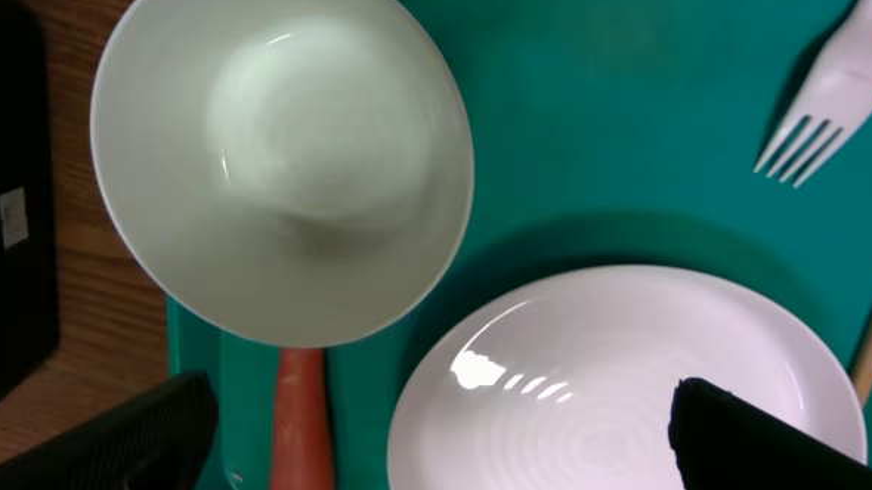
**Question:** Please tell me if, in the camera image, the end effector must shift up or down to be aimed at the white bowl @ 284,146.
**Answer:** up

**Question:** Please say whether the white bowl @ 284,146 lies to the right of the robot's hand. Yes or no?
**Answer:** no

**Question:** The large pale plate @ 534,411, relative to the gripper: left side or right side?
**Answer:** right

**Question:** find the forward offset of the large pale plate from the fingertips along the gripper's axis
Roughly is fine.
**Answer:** 8 centimetres

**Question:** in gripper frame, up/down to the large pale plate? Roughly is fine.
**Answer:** 9 centimetres down

